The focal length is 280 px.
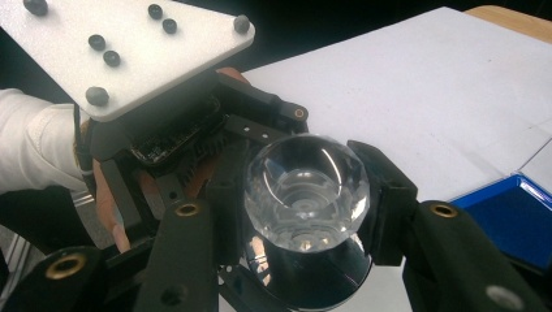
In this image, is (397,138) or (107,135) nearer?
(107,135)

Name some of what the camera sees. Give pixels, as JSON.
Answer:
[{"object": "clear knob", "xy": [306, 193]}]

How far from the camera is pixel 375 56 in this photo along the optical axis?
1.336 ft

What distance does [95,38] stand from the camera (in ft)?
0.275

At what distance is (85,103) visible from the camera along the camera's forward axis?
0.080m

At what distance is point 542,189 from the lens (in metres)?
0.210

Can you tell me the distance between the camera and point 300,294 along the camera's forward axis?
84 mm

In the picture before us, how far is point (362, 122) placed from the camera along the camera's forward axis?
31.6cm

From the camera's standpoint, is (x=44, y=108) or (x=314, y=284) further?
(x=44, y=108)

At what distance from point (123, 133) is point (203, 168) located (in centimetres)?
4.2

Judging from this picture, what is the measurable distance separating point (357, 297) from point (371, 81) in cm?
27.0

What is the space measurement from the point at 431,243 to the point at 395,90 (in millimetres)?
324

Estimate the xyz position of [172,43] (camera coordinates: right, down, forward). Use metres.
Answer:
(-0.033, -0.036, 0.090)

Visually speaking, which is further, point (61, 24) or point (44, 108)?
point (44, 108)

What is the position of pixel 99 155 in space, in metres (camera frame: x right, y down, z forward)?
(-0.080, 0.000, 0.127)

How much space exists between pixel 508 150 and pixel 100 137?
1.055ft

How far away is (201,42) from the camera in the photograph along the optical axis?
0.092 metres

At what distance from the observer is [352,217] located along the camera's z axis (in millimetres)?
76
